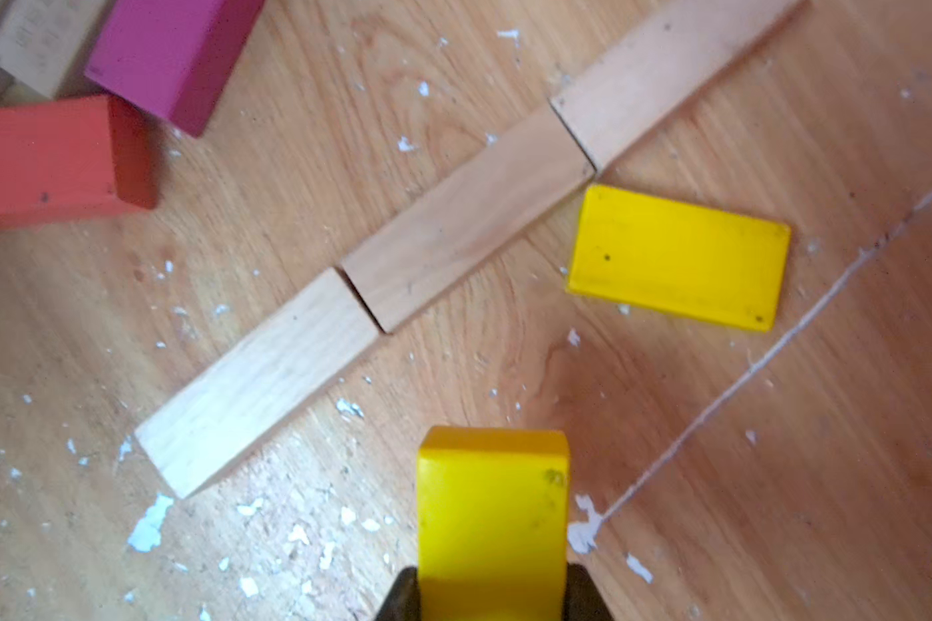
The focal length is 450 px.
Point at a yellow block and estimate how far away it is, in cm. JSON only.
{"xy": [490, 475], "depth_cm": 8.2}
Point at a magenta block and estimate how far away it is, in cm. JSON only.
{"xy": [184, 15], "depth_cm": 13.5}
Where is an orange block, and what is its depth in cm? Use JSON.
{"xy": [28, 165], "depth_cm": 13.4}
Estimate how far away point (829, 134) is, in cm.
14.2
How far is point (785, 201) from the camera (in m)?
0.14
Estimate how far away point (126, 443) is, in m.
0.15
